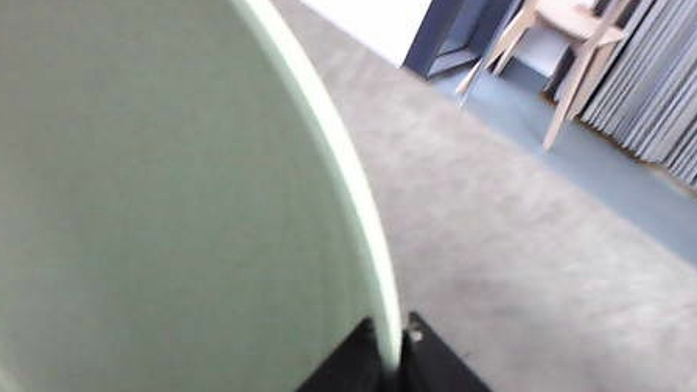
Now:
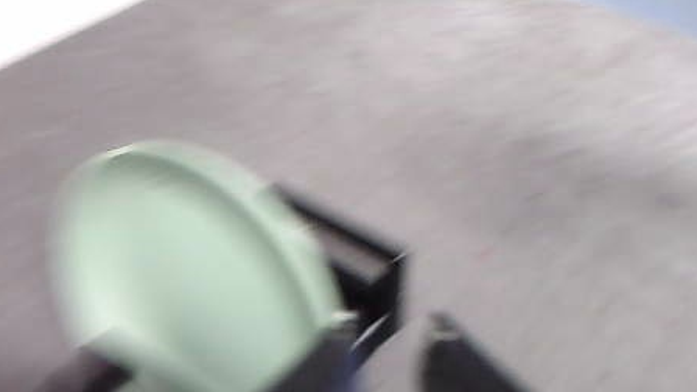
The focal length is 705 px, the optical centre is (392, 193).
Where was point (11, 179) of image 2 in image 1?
out of view
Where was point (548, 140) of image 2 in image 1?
[482, 289]
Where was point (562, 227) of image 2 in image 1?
out of view
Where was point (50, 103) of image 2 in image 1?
out of view
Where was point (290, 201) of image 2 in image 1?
hidden
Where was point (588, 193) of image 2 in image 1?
[524, 366]
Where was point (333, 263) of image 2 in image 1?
out of view
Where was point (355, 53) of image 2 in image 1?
hidden
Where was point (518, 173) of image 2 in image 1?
[449, 321]
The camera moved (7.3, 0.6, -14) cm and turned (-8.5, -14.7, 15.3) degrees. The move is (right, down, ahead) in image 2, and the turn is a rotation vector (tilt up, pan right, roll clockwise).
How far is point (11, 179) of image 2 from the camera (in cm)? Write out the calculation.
In image 1: out of view, so can't triangulate
Estimated depth ~ 60.4 cm
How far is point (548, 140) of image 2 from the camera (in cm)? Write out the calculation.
In image 1: (482, 289)
Lens distortion: small
Corrected for the turn = (482, 289) rotated by (8.5, 14.7, -15.3) degrees = (683, 133)
Shift in x = 683 - 548 = 135 px
Pixels from centre = 683 - 392 = 291 px
Depth = (focal length * move right - pixels from centre * move ahead) / shift = (705 * 7.3 - 291 * (-14)) / 135 = (5146.5 - (-4074)) / 135 = 9220.5 / 135 = 68.3 cm
